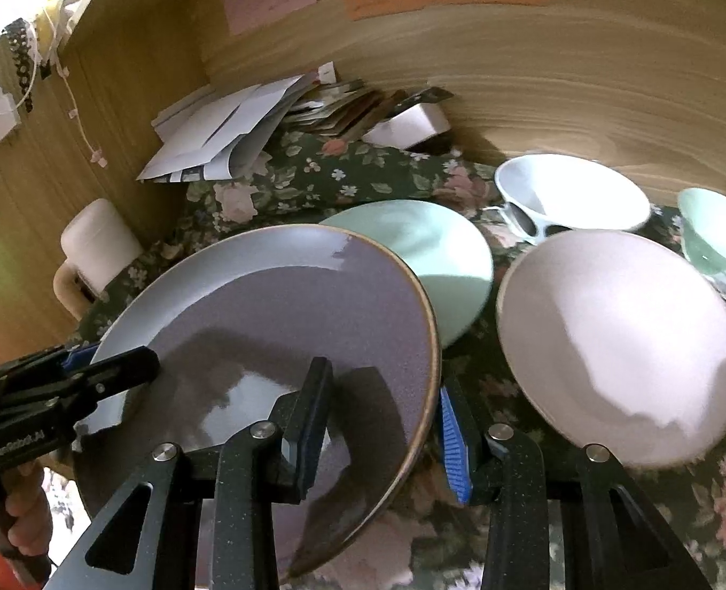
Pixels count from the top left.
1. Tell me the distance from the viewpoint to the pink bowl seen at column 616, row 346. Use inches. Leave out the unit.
6.4
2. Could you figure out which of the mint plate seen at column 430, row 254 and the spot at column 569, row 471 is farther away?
mint plate seen at column 430, row 254
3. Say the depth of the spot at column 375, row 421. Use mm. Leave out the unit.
103
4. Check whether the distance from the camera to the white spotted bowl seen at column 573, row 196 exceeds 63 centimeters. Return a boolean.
false
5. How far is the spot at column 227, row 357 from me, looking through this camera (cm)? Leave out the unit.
15.0
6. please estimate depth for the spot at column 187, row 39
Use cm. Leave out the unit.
32.6
